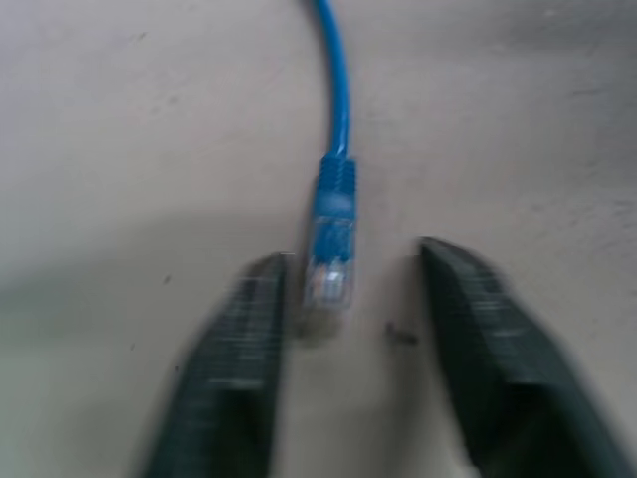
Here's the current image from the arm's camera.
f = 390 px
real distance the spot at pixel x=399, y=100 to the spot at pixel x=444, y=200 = 1.3 inches
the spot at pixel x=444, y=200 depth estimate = 4.2 inches
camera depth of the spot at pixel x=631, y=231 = 4.0 inches
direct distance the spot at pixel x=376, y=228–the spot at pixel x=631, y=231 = 2.6 inches
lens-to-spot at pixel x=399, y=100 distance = 4.5 inches
